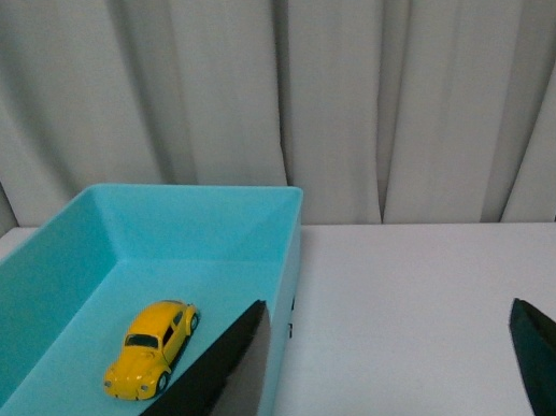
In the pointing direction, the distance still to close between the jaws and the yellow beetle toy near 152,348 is 6.8 inches.
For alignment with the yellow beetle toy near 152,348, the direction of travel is left.
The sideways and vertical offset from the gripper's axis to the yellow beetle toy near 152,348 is 6.6 inches left and 8.2 inches down.
